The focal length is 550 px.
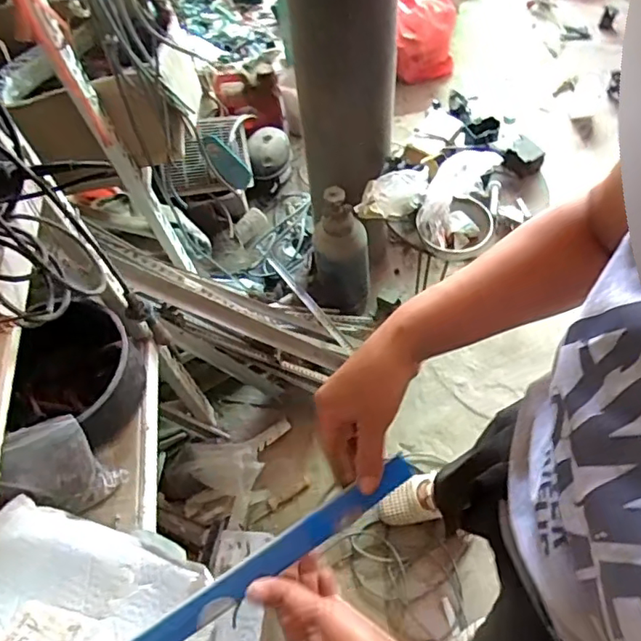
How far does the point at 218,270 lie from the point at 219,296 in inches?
15.71

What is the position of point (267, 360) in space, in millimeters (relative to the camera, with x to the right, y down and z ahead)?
(-120, 90, 1297)

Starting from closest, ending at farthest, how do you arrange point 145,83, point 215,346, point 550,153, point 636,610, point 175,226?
1. point 636,610
2. point 145,83
3. point 215,346
4. point 175,226
5. point 550,153

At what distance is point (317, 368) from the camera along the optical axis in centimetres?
135.4

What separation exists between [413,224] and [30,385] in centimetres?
77.3

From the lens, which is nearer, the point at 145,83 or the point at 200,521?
the point at 145,83

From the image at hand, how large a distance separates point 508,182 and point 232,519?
0.983 meters

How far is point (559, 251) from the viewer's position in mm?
424

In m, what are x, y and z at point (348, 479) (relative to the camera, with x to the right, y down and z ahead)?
(0.025, 0.133, 0.469)

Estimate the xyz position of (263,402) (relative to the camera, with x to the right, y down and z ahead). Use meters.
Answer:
(-0.144, 0.209, 1.448)

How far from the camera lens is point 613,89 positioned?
192.5cm

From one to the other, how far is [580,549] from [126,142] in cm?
104.4

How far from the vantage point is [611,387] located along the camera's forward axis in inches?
10.28

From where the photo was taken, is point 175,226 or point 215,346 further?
point 175,226

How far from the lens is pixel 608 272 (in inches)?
11.41

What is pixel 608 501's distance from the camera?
0.842 feet

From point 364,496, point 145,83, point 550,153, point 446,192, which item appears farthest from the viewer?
point 550,153

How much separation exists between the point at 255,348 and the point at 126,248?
36.3 centimetres

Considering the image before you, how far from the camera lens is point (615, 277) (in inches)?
11.11

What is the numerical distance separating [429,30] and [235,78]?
839 millimetres

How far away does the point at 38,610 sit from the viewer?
65.4 cm

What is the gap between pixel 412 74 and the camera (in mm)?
1934

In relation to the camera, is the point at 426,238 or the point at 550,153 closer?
the point at 426,238
